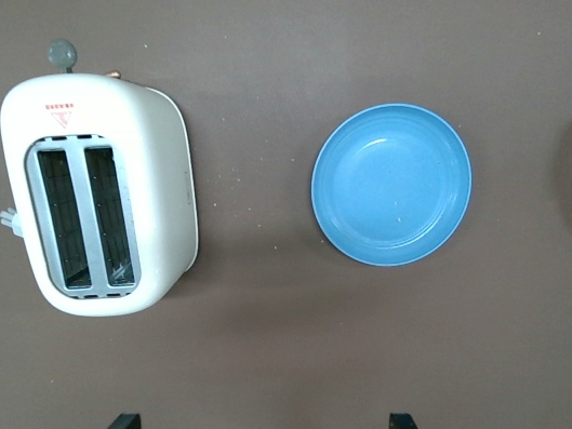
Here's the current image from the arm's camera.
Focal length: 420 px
In this image, is the blue plate narrower than 20 inches?
Answer:
Yes
